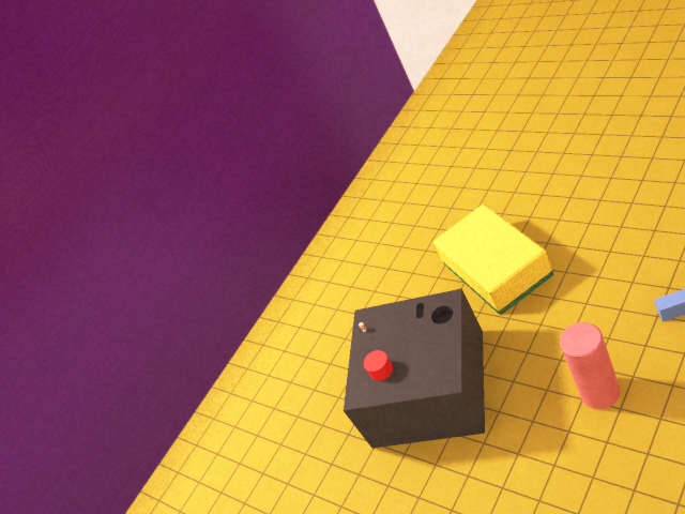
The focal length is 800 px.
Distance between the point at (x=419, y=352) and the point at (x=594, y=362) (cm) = 15.5 cm
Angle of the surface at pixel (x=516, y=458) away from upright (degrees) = 90 deg
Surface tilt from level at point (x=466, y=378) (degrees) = 89 deg
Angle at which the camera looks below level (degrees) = 40 deg
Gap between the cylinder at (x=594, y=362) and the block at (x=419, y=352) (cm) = 8.7 cm
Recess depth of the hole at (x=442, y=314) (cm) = 1.2 cm
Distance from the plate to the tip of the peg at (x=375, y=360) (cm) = 1.5 cm
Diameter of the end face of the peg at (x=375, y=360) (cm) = 2.2 cm
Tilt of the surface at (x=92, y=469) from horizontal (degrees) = 90 deg
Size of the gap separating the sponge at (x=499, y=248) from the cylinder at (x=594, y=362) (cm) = 11.8 cm
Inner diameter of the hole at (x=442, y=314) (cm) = 2.1 cm
